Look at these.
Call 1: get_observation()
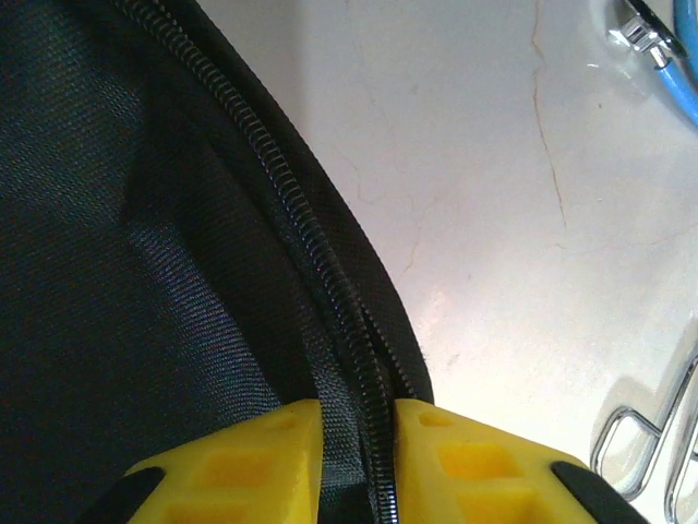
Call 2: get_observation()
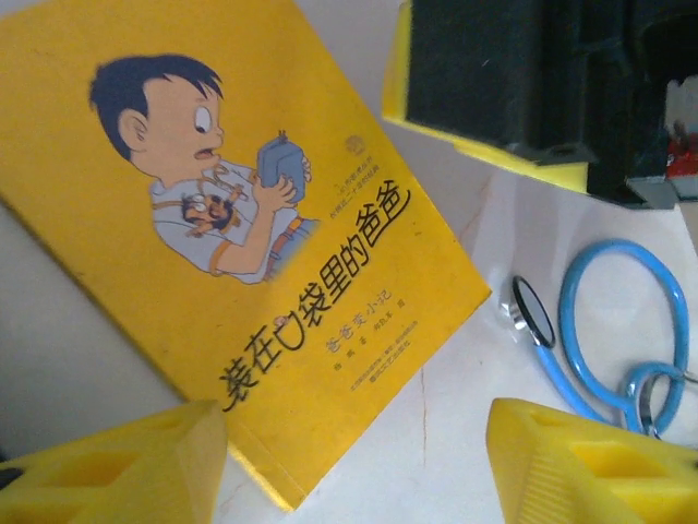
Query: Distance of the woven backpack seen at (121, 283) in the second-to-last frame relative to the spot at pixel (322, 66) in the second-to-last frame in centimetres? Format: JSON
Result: {"value_cm": 10.1}
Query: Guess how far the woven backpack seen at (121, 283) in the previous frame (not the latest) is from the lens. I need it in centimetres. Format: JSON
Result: {"value_cm": 11.9}
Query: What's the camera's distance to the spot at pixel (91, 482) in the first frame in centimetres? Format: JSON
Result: {"value_cm": 12.5}
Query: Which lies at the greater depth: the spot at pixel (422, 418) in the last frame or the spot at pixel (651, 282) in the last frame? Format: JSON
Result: {"value": "spot at pixel (651, 282) in the last frame"}
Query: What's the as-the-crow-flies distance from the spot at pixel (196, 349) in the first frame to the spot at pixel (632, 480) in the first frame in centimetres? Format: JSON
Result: {"value_cm": 24.0}
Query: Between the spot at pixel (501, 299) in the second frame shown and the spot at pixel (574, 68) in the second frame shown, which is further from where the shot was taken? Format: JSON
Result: {"value": "spot at pixel (501, 299) in the second frame shown"}
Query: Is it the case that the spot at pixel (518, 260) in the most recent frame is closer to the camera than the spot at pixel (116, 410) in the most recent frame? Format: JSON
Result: {"value": false}
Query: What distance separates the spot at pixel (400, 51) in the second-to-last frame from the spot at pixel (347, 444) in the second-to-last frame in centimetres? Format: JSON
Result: {"value_cm": 14.5}
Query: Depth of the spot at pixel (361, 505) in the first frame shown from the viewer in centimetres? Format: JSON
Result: {"value_cm": 10.0}
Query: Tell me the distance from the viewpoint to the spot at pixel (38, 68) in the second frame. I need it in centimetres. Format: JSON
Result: {"value_cm": 15.2}
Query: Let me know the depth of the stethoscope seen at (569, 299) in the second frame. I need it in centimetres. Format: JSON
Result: {"value_cm": 28.3}
